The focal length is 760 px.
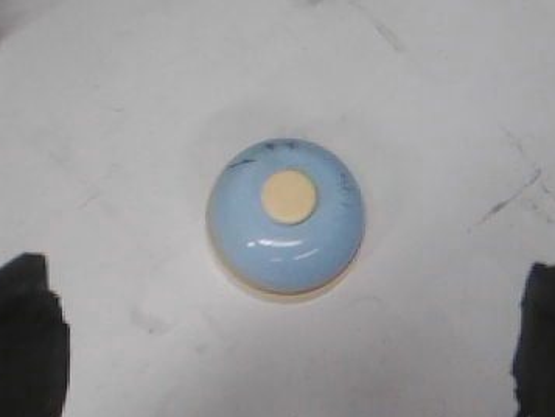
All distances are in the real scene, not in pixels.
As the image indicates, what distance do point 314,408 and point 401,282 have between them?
5.7 cm

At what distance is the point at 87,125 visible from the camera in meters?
0.31

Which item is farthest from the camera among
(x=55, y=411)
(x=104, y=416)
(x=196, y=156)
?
(x=196, y=156)

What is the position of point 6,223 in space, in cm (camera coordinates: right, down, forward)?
(-10.5, 0.5, 30.4)

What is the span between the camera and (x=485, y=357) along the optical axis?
0.963 feet

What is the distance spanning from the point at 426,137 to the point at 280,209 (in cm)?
8.6

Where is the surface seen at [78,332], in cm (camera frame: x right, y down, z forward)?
(-7.4, 4.6, 29.4)

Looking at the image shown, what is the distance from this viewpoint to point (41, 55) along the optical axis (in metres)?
0.32

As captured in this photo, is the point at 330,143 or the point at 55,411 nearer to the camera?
the point at 55,411

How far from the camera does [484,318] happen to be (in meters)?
0.30

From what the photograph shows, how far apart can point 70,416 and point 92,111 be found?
11.8 centimetres

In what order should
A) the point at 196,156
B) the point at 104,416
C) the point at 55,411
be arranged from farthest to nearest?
the point at 196,156 → the point at 104,416 → the point at 55,411

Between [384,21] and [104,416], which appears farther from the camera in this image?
[384,21]

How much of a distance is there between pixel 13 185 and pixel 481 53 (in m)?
0.20

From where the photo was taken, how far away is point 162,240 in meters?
0.30

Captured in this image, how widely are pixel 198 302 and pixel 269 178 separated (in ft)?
0.21

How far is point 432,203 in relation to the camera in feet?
1.01

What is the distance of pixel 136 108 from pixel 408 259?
0.417 ft

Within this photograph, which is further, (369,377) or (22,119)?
(22,119)

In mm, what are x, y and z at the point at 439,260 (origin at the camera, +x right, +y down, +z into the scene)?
(64, 20, 302)

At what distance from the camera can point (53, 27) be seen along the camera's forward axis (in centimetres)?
32.4

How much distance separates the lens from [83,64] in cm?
32.0

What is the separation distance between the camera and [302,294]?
292 millimetres
